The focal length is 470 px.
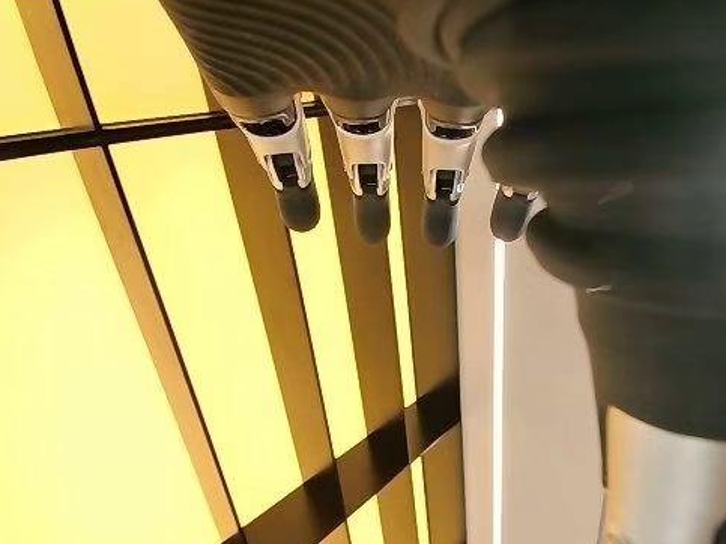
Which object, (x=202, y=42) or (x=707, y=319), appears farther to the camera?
(x=202, y=42)

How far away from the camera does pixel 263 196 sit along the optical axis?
85.3 cm

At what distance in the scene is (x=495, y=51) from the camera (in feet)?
0.21

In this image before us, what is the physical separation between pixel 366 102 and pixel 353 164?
6.0cm

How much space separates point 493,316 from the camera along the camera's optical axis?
100.7cm

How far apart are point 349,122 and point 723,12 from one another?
0.10m

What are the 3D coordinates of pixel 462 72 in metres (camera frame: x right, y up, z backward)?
(0.015, 0.029, -0.072)

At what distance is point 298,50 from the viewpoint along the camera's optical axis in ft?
0.28

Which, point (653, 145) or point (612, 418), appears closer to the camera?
point (653, 145)

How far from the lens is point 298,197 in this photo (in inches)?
6.60

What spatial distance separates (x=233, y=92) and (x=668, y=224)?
8.3 cm

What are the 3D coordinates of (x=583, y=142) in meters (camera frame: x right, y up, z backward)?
(0.028, 0.017, -0.061)

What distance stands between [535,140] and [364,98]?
0.135 feet

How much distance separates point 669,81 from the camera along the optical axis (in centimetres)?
5.4

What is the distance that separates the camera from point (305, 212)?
0.17 meters

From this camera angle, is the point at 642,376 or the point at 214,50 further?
the point at 214,50

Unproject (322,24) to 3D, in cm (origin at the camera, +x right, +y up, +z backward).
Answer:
(-0.6, 3.8, -8.0)

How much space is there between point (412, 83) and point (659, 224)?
0.05 m

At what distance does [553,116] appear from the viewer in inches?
2.46

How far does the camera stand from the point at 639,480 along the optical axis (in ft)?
0.26
